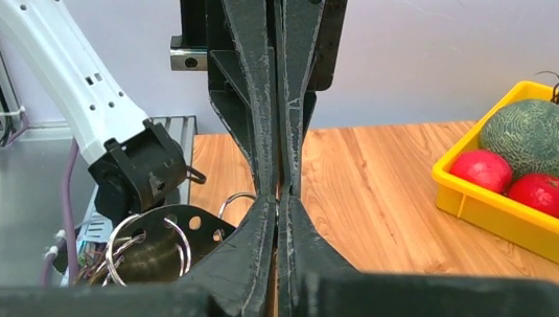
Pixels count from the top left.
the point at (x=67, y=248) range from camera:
525 mm.
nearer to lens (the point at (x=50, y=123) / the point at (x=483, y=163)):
The point at (x=483, y=163).
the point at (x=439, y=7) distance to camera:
725 mm.
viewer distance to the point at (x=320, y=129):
820 mm.
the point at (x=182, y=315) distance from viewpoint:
33 mm.
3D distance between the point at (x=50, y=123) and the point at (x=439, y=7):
673 mm.
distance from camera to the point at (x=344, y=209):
594 mm.
